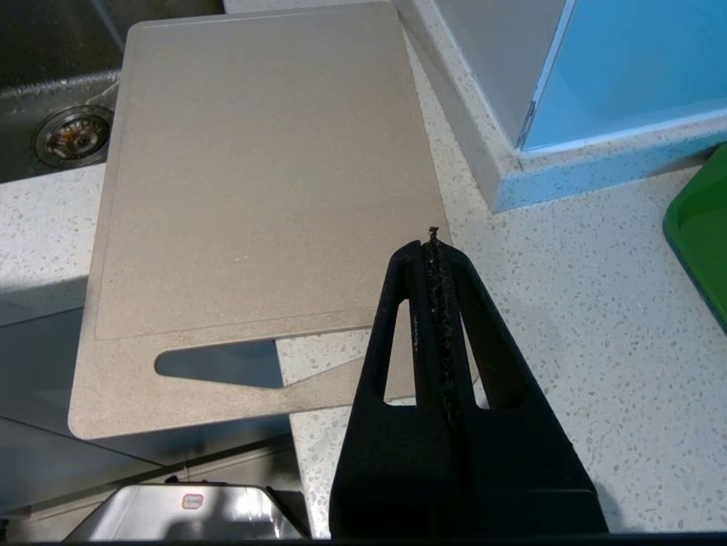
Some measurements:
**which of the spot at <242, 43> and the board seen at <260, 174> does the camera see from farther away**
My answer is the spot at <242, 43>.

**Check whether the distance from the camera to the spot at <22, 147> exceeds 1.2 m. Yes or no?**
No.

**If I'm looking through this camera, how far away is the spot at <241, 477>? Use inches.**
Roughly 42.3 in.

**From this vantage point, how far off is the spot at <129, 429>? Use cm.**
Estimated at 28.7 cm.

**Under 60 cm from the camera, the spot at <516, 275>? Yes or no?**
Yes.

